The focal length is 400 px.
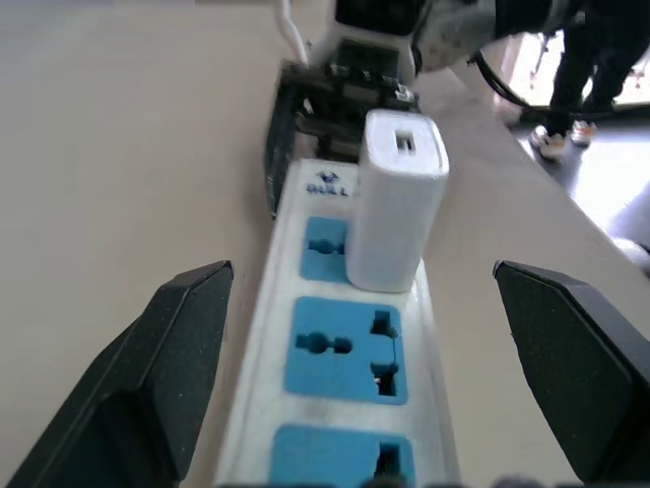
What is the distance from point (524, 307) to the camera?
90mm

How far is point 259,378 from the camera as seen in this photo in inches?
4.22

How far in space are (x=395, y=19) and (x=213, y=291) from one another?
167mm

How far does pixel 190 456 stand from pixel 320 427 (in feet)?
0.115

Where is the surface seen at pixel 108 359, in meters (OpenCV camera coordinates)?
(-0.034, 0.018, 0.062)

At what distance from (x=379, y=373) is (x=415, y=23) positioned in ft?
0.550

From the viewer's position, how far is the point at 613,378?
6.2 centimetres

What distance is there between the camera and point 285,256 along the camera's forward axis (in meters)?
0.141

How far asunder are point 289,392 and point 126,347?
0.168ft

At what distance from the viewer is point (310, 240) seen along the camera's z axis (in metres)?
0.145

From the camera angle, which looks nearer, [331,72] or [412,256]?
[412,256]

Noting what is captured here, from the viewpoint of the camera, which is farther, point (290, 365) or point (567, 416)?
point (290, 365)

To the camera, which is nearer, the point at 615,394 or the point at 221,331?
the point at 615,394

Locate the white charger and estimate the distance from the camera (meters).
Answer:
[395, 203], 0.113 meters

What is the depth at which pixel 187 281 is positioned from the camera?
82 millimetres

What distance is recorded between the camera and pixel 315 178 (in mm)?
178

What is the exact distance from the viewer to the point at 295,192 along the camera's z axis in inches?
6.65

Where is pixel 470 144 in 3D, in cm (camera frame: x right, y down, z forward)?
(10.6, -7.3, 29.0)
